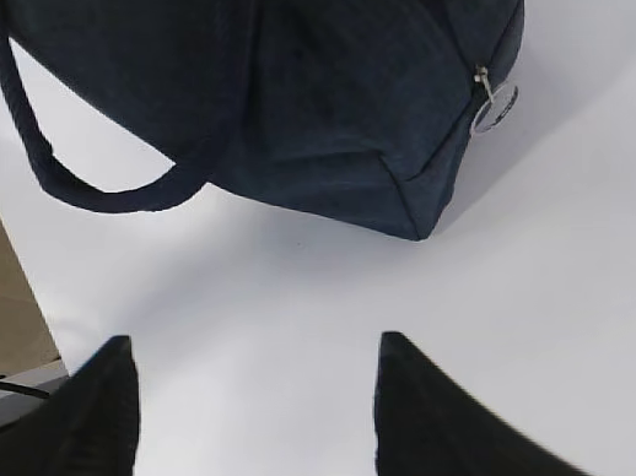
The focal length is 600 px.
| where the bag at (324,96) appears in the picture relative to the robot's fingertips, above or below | above |
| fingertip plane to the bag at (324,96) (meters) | 0.121 |
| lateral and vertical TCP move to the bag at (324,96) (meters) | 0.029 to the right and 0.033 up |
